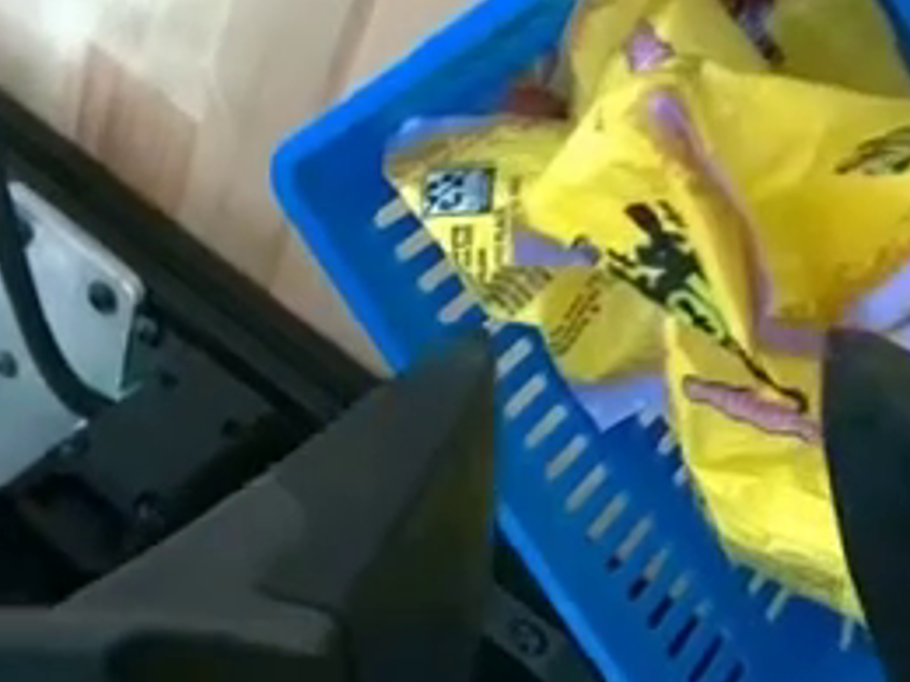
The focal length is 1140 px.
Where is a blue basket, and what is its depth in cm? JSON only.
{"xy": [740, 669], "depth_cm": 21.7}
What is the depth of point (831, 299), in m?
0.142
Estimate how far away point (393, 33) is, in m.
0.243
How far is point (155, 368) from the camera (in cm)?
27.4
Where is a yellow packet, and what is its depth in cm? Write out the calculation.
Position in the image: (467, 162)
Endpoints: (461, 120), (586, 378)
Apparent size = sqrt((586 - 461)**2 + (378 - 120)**2) = 287 px
Physical size ~ 5.2 cm
Depth = focal length * physical size / apparent size = 1140 * 5.2 / 287 = 20.7 cm
